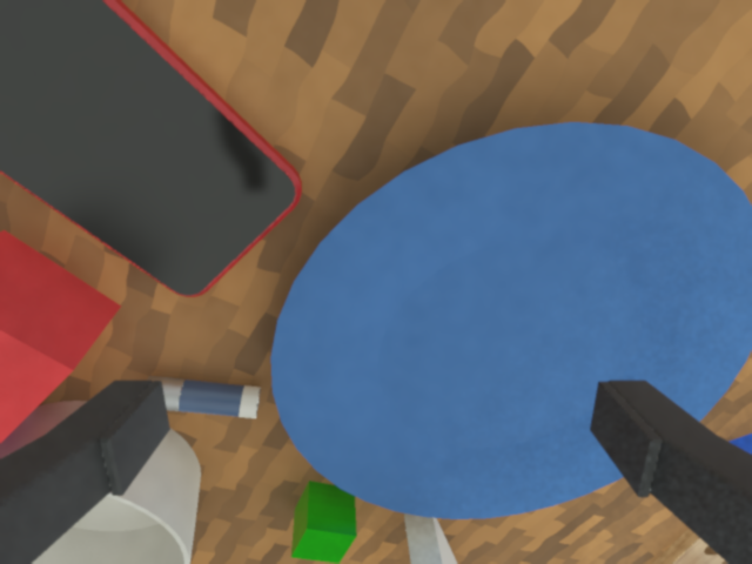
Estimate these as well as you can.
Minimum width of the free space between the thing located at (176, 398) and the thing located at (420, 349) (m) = 0.010
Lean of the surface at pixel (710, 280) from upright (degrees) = 78
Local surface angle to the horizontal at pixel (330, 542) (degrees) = 0
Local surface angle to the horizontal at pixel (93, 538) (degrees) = 81
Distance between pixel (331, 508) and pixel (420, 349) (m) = 0.111
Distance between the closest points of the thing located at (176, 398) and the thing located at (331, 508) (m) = 0.067
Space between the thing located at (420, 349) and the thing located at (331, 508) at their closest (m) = 0.012
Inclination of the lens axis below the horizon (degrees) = 59
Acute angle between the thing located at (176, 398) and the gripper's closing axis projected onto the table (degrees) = 13
